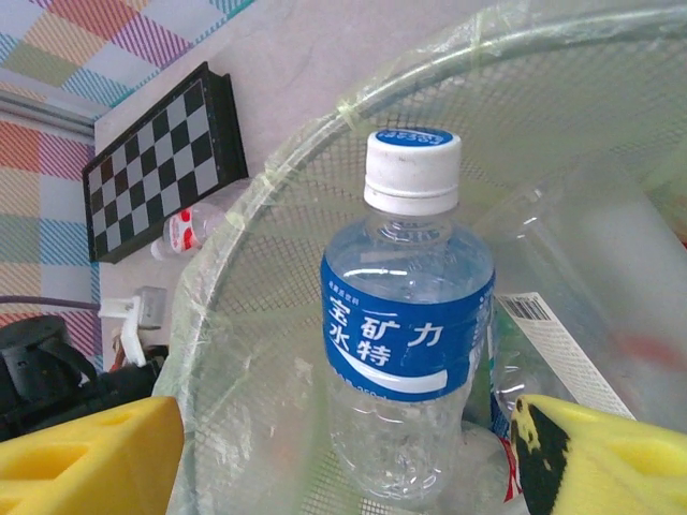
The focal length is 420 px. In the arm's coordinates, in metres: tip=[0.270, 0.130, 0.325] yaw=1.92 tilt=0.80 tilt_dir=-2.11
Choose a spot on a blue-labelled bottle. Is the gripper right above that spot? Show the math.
Blue-labelled bottle: at (407, 333)
Going straight down, the gripper lands at: (446, 379)
Error right in the picture ≈ -0.006 m
Error up in the picture ≈ 0.017 m
Picture right, in the arm's axes = (cos(yaw), sin(yaw)) = (cos(1.92), sin(1.92)) = (-0.342, 0.940)
Picture up, in the arm's axes = (-sin(yaw), cos(yaw)) = (-0.940, -0.342)
Move = error right × picture right + error up × picture up = -0.006 × (-0.342, 0.940) + 0.017 × (-0.940, -0.342) = (-0.014, -0.011) m
Goal = tip + move = (0.270, 0.130) + (-0.014, -0.011) = (0.256, 0.119) m
Length of the move = √((-0.014)² + (-0.011)²) = 0.018 m
Lined up (within 0.02 m)? 0.018 < 0.02, so yes
